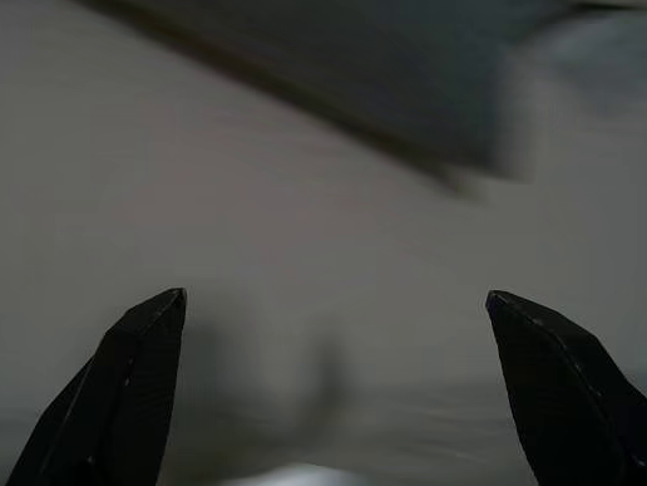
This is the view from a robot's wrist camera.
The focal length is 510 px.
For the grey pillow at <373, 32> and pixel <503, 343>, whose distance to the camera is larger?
The grey pillow at <373, 32> is further.
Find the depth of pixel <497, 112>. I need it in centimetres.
Around 25.9 centimetres.
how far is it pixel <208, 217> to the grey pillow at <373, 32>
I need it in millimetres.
I'd say 125 millimetres.
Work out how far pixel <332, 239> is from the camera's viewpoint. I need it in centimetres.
Roughly 28.1 centimetres.
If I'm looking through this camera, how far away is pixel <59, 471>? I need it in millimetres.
The depth is 62 millimetres.
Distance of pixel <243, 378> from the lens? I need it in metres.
Close to 0.244 metres.
